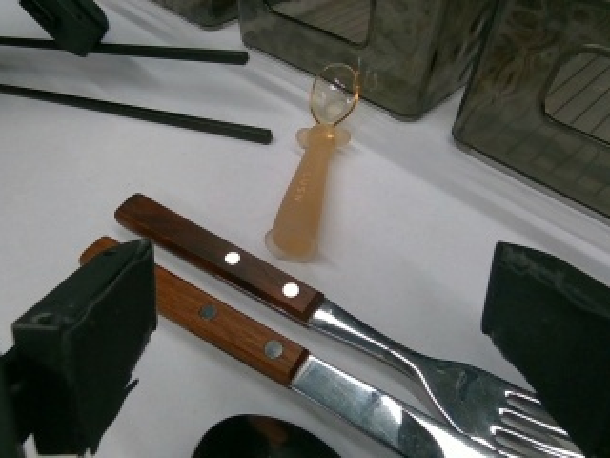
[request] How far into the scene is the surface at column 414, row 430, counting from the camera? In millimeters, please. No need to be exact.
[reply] 122mm
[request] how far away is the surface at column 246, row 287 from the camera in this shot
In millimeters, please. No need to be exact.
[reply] 151mm
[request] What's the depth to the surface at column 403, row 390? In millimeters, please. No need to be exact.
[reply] 134mm
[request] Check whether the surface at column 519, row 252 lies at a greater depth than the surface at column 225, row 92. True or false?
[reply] false
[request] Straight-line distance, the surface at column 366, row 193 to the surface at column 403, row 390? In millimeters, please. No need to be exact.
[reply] 90mm
